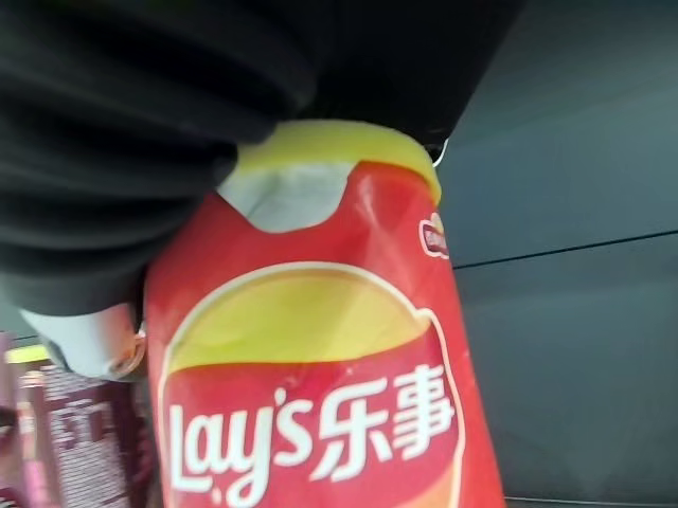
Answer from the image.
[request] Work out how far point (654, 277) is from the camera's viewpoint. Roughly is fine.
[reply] Approximately 0.28 m.
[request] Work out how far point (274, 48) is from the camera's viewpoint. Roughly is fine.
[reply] Approximately 0.05 m.
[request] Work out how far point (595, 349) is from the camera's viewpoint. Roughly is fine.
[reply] Approximately 0.29 m.
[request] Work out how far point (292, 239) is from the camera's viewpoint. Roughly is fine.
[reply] Approximately 0.07 m.
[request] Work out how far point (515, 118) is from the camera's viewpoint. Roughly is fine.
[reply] Approximately 0.30 m.
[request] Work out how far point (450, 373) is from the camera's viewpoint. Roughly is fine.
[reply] Approximately 0.07 m.
